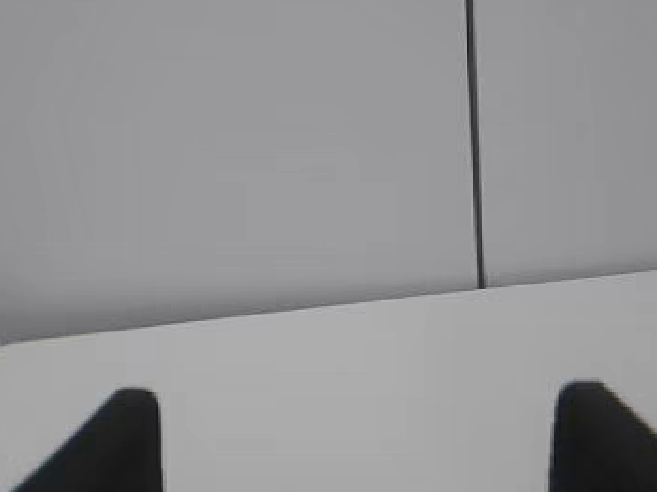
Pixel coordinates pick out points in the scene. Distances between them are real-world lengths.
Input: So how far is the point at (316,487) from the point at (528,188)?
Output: approx. 10.0 inches
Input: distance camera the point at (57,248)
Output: approx. 25.6 inches
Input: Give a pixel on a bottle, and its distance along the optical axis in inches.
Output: I can't answer that: there isn't a bottle in the photo.
